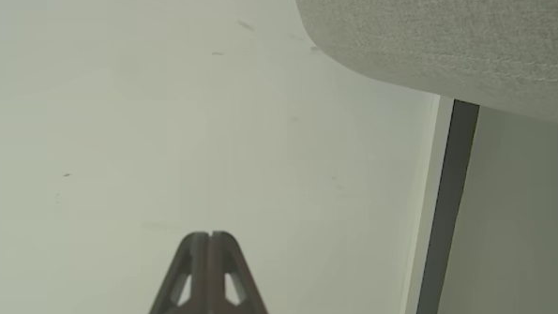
<question>what depth is the spot at pixel (305, 123) at
a. 25.4 inches b. 36.4 inches</question>
<answer>a</answer>
<question>What's the depth to the spot at pixel (320, 219)?
a. 5.6 inches b. 27.2 inches c. 16.1 inches d. 9.5 inches</question>
<answer>b</answer>
<question>How far off is the spot at pixel (309, 86) from whoever took this picture?
a. 15.3 inches b. 25.0 inches</question>
<answer>b</answer>
<question>Figure out the depth difference between the spot at pixel (465, 173) and the closer spot at pixel (136, 181)
a. 6.9 inches b. 2.8 inches c. 1.8 inches d. 4.4 inches</question>
<answer>d</answer>
<question>What is the distance between the camera and the spot at pixel (224, 217)?
a. 40.9 inches b. 16.2 inches c. 10.2 inches d. 25.7 inches</question>
<answer>d</answer>
